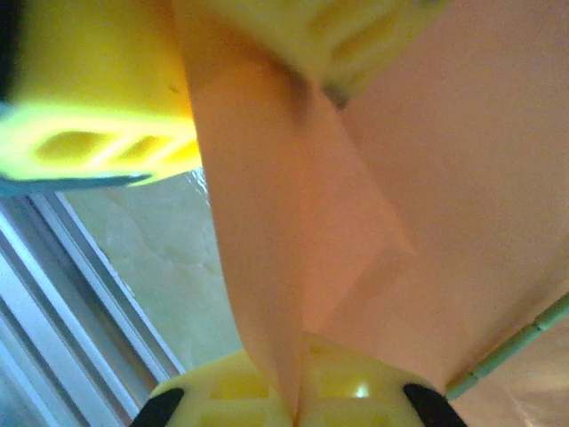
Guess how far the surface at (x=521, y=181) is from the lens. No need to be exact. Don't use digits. five inches
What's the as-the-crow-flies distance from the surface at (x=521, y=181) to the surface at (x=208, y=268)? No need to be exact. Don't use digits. five inches
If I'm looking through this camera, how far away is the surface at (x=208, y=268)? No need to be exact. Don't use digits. six inches
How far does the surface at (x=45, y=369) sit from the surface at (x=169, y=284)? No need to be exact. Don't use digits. four inches
